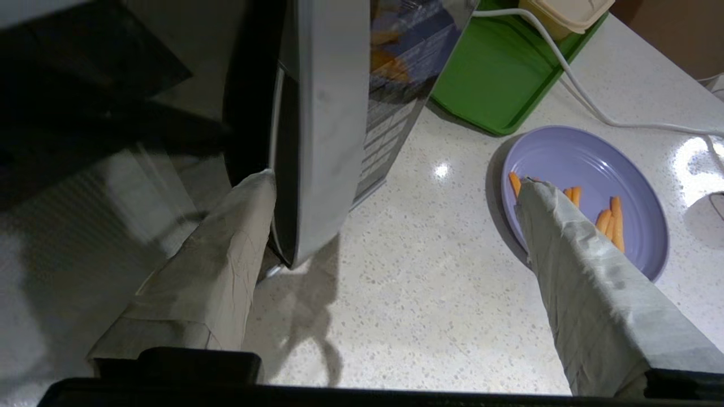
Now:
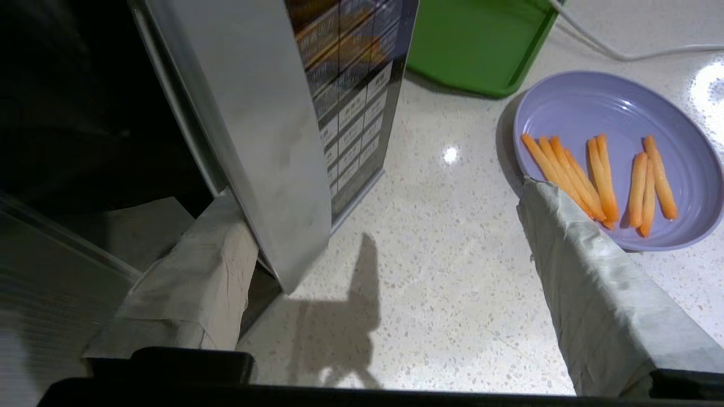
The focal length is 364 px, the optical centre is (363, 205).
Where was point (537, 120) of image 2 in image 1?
[526, 163]
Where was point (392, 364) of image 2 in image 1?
[360, 348]
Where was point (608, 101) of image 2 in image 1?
[589, 159]
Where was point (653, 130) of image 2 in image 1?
[621, 192]
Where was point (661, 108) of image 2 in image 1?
[631, 175]
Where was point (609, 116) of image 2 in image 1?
[587, 172]
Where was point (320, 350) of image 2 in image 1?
[301, 325]
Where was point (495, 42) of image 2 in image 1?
[503, 84]
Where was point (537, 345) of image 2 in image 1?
[485, 355]
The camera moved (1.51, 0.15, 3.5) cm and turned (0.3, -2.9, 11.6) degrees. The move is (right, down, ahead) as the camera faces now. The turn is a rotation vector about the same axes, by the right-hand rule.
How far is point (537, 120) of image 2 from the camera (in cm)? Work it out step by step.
Same point in image 1: (526, 163)
Lens distortion: small
With the camera's turn undone = (526, 163) rotated by (-0.3, 2.9, -11.6) degrees = (536, 129)
Disparity in y = 129 - 120 = 9 px, too small to triangulate
Depth by eye: about 35.4 cm
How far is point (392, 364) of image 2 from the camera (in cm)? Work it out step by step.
Same point in image 1: (360, 348)
Lens distortion: small
With the camera's turn undone = (360, 348) rotated by (-0.3, 2.9, -11.6) degrees = (407, 346)
Disparity in y = 346 - 364 = -18 px
Pixels from centre = 346 - 205 = 141 px
Depth = (focal length * move down - pixels from centre * move ahead) / disparity = (364 * 0.15 - 141 * 3.5) / (-18) = (54.6 - 493.5) / (-18) = -438.9 / (-18) = 24.4 cm
